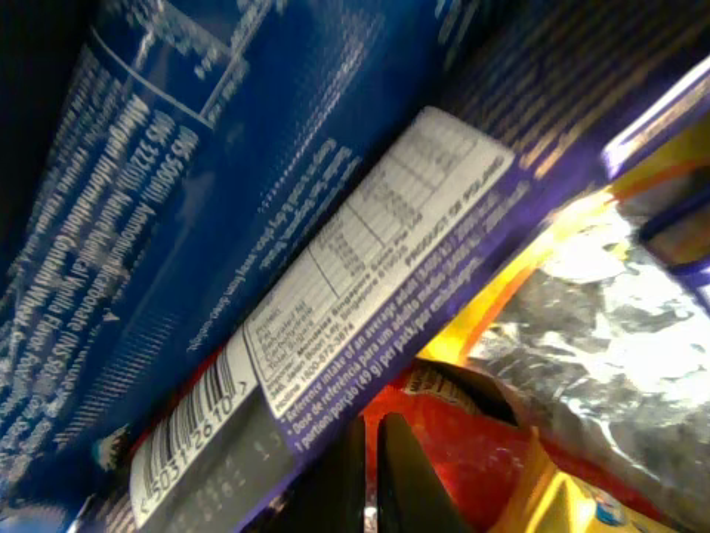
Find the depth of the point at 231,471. 6.4 centimetres
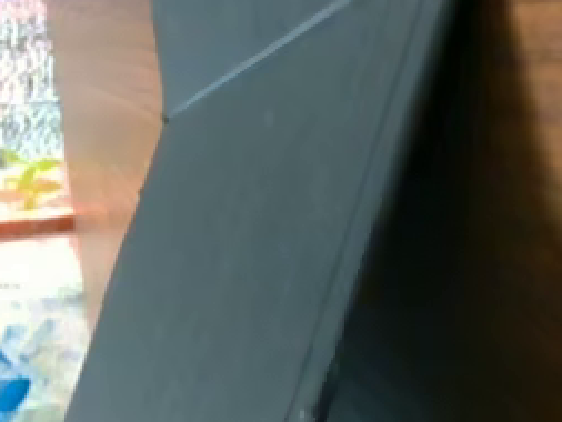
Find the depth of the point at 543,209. 8.1 centimetres
